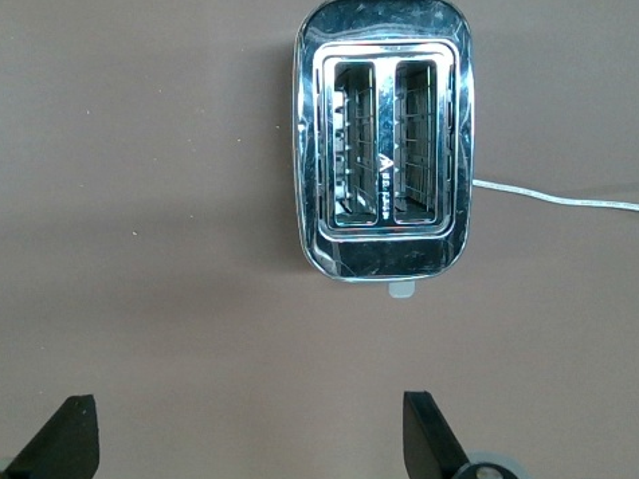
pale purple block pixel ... Not visible.
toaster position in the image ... (385, 152)
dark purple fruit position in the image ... No dark purple fruit in this image.
